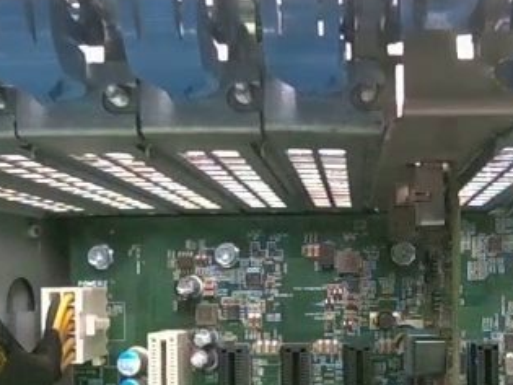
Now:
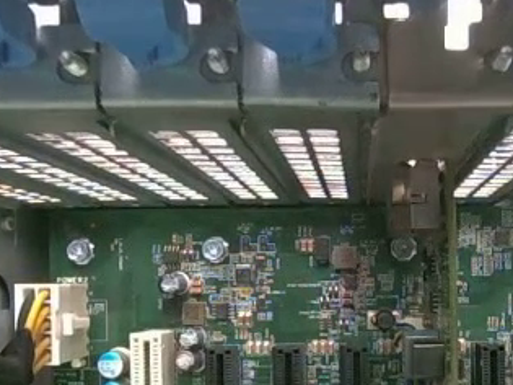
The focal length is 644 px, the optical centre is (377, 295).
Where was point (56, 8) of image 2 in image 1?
[101, 48]
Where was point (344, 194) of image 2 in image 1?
[348, 204]
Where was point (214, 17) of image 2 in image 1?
[239, 54]
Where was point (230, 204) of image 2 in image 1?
[241, 212]
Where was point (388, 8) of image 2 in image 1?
[391, 47]
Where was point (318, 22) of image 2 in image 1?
[331, 59]
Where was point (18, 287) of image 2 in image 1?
[45, 291]
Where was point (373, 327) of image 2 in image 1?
[375, 327]
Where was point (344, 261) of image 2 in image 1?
[347, 266]
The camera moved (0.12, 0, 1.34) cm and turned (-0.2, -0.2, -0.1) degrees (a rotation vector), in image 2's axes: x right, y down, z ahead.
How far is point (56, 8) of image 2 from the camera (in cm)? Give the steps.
In image 1: (101, 48)
Lens distortion: too large to triangulate
Estimated depth ≈ 8.8 cm
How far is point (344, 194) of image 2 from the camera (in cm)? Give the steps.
In image 1: (348, 204)
Lens distortion: small
Without the rotation = (348, 204) rotated by (0.2, 0.2, 0.1) degrees = (350, 202)
Shift in y = 202 − 194 = 8 px, too small to triangulate
Estimated depth ≈ 18.2 cm
